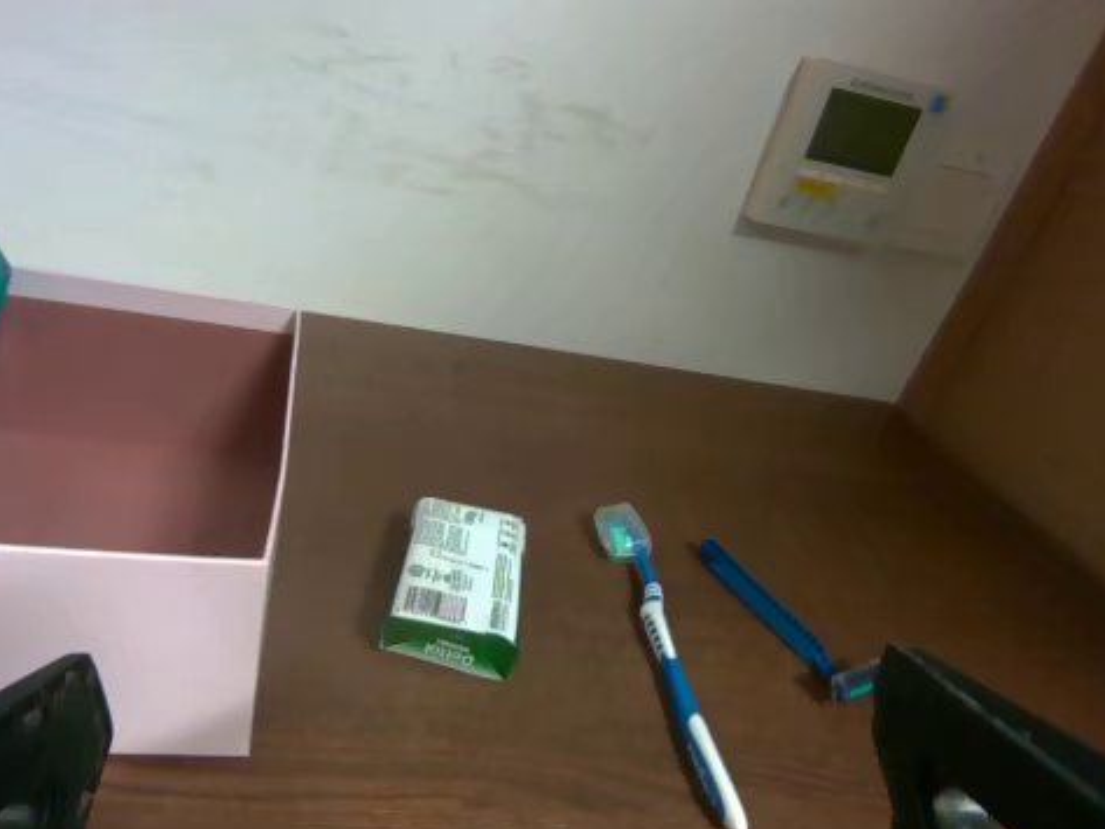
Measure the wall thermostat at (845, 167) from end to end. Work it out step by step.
Actual size ≈ 12.4 cm
Endpoints: (828, 237), (869, 74)
Size in pixels = √((869 − 828)² + (237 − 74)²) = 168 px
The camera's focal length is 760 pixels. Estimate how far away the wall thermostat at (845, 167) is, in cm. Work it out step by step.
Distance from the camera = focal length × actual size ÷ size in pixels = 760 × 12.4 ÷ 168 = 56.1 cm
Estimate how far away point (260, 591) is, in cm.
22.3
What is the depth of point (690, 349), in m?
0.67
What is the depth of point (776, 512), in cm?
49.9
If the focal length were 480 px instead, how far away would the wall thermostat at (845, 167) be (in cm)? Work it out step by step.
Distance from the camera = focal length × actual size ÷ size in pixels = 480 × 12.4 ÷ 168 = 35.4 cm
